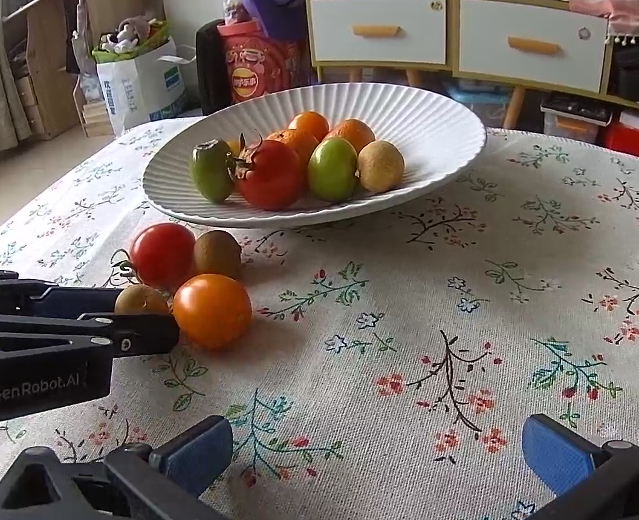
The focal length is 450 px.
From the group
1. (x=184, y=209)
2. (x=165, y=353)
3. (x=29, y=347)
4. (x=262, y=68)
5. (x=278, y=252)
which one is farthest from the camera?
(x=262, y=68)

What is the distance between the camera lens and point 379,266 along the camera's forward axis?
0.719ft

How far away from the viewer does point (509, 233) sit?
239mm

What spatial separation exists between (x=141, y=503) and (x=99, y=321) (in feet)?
0.356

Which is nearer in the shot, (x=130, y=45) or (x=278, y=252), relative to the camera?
(x=278, y=252)

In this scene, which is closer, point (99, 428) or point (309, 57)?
point (99, 428)

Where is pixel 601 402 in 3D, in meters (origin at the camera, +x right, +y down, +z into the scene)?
(0.108, 0.053, 0.143)

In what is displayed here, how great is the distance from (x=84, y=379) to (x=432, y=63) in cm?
113.1

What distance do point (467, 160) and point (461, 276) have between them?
0.059m

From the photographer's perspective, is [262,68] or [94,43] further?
[94,43]

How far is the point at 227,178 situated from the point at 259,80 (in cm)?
120.5

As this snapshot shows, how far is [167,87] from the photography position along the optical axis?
1.521 metres

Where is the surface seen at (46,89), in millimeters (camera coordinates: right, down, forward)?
(-1334, -849, 1773)

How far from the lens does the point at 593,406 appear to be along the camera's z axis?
5.60 inches

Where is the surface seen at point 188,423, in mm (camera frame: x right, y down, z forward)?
(-53, 63, 165)

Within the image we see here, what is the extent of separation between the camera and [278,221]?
19.0 centimetres

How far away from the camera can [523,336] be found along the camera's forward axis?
0.175 metres

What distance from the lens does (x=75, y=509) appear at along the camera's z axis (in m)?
0.057

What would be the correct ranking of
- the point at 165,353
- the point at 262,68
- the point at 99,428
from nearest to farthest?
the point at 99,428 → the point at 165,353 → the point at 262,68

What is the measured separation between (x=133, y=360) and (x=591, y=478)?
7.53 inches

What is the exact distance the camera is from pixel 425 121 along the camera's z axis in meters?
0.294

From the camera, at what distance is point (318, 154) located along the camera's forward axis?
0.235 metres

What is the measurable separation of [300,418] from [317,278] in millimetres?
80
